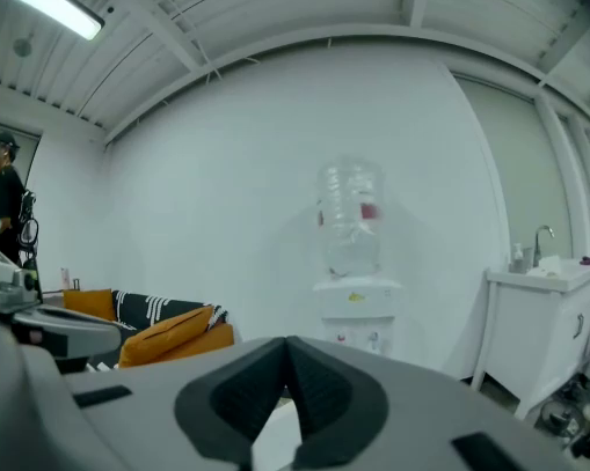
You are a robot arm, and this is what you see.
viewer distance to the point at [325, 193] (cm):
68.5
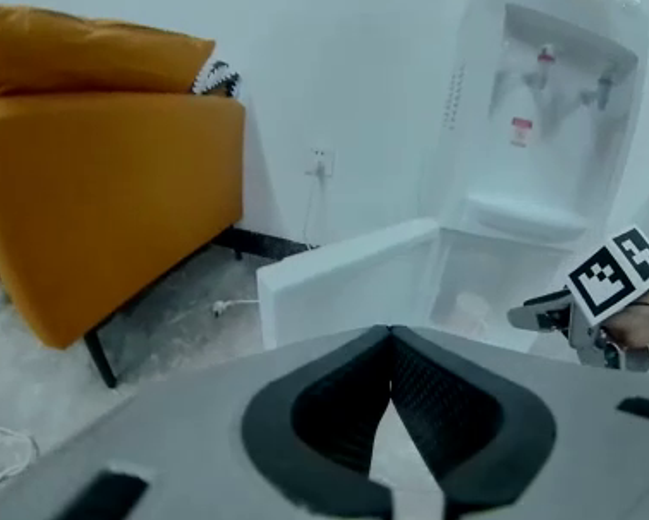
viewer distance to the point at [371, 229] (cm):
81.1
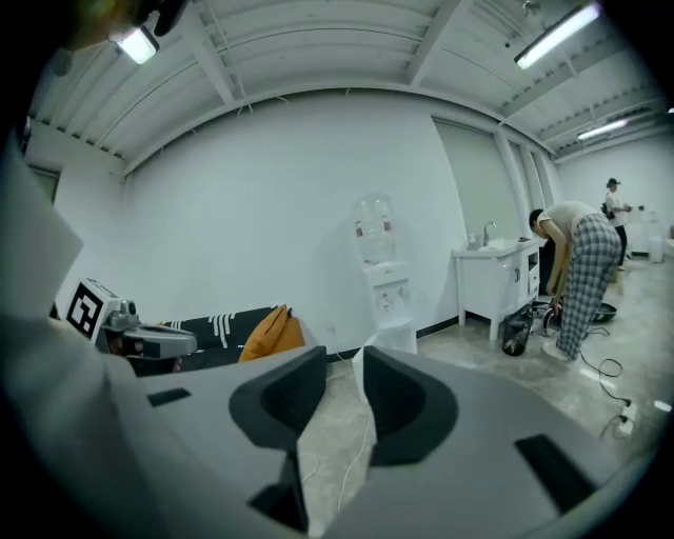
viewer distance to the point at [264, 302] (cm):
131.0
